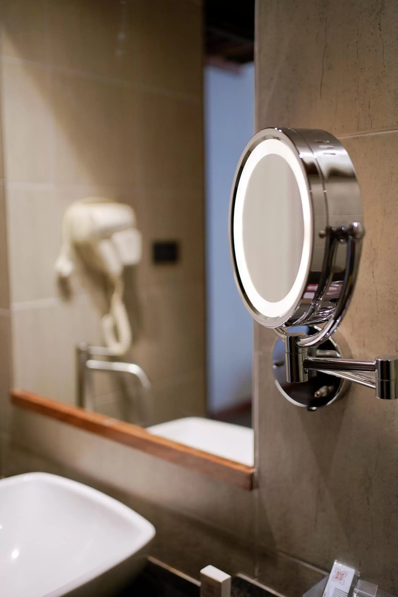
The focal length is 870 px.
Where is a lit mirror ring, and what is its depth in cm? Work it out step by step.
Position in the image: (290, 223)
Opposite edges: (277, 325), (300, 130)
Apparent size = sqrt((300 - 277)**2 + (325 - 130)**2) = 196 px
Actual size ~ 20.3 cm
Depth = focal length * actual size / apparent size = 870 * 20.3 / 196 = 90.1 cm
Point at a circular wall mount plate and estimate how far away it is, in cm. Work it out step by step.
Position in the image: (316, 382)
Opposite edges: (278, 338), (328, 404)
Apparent size = sqrt((328 - 278)**2 + (404 - 338)**2) = 83 px
Actual size ~ 9.6 cm
Depth = focal length * actual size / apparent size = 870 * 9.6 / 83 = 100.6 cm
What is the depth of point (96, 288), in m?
1.515
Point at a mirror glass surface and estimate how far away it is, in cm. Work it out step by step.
Position in the image: (272, 228)
Opposite edges: (272, 154), (273, 302)
Apparent size = sqrt((273 - 272)**2 + (302 - 154)**2) = 148 px
Actual size ~ 15.7 cm
Depth = focal length * actual size / apparent size = 870 * 15.7 / 148 = 92.3 cm
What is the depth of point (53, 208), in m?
1.481
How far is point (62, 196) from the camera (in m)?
1.485
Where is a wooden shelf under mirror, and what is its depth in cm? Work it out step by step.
Position in the image: (139, 439)
Opposite edges: (10, 394), (253, 480)
Apparent size = sqrt((253 - 10)**2 + (480 - 394)**2) = 258 px
Actual size ~ 37.1 cm
Depth = focal length * actual size / apparent size = 870 * 37.1 / 258 = 125.1 cm
